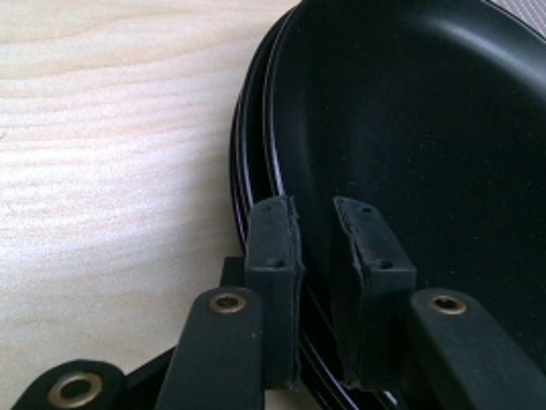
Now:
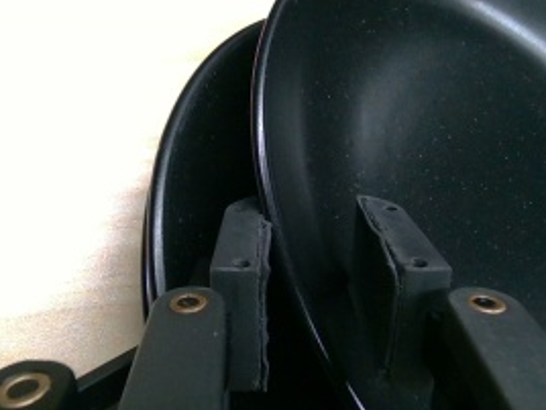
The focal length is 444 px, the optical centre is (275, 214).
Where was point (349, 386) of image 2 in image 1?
moved
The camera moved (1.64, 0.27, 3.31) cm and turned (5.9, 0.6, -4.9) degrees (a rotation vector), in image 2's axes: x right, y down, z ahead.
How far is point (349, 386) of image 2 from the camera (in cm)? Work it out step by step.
Match in image 1: it moved, so can't triangulate
Depth ≈ 8.4 cm
